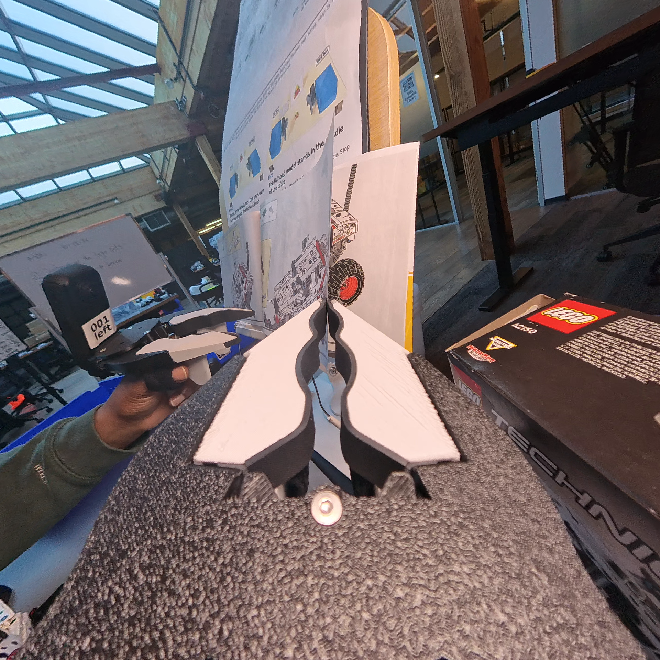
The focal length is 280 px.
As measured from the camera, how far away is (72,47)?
14.736ft

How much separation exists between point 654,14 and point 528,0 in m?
2.48

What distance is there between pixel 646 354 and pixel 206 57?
537.3cm

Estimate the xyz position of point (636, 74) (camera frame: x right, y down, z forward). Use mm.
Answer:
(959, -799, 866)

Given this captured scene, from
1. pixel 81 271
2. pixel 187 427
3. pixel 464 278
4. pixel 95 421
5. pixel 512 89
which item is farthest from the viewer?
pixel 464 278

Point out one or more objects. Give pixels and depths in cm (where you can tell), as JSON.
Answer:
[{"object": "white board", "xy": [89, 257]}, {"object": "black cardboard set box", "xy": [571, 375], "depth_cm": 13.3}, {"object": "tall printed sheet", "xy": [296, 93], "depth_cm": 22.4}]

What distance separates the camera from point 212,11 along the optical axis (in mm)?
3045

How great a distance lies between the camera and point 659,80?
1.25 m

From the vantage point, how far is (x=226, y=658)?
37 mm

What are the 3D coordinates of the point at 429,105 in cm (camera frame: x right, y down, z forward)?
(116.1, -262.0, 322.9)

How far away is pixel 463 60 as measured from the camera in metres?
1.71

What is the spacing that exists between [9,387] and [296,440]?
544.9 cm

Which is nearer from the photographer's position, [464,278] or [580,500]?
[580,500]

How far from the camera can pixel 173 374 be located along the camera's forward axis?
278 millimetres

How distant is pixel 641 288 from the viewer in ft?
4.39

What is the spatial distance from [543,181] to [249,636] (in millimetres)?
3829

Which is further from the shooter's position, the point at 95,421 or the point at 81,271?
the point at 95,421

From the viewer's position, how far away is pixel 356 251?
0.608 ft
